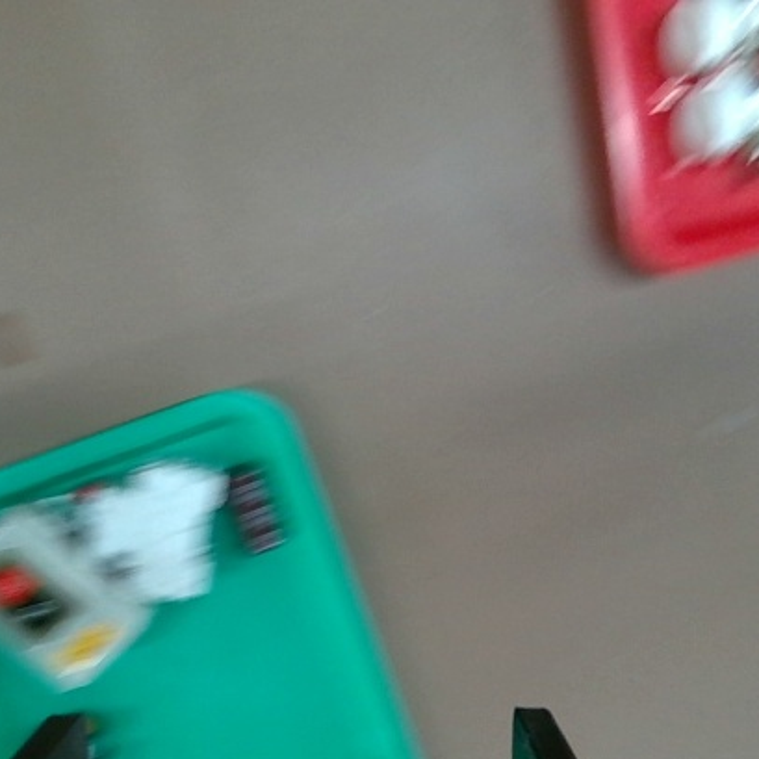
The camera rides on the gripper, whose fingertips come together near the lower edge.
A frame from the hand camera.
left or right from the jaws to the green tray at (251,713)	left
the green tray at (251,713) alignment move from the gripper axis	5.6 cm to the left / 14.1 cm down
